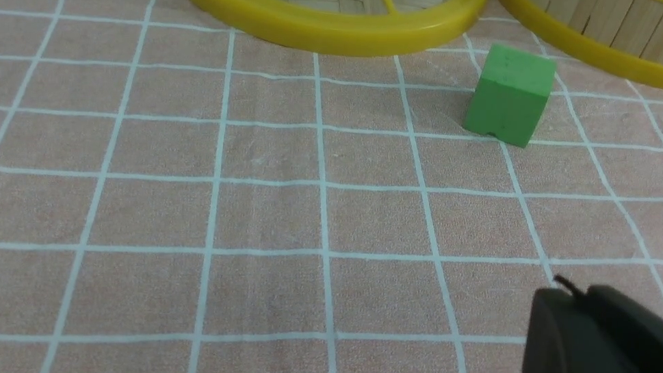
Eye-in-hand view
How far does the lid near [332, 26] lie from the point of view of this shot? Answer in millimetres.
around 335 millimeters
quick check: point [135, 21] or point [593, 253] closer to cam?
point [593, 253]
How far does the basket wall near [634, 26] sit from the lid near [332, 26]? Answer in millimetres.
around 173 millimeters
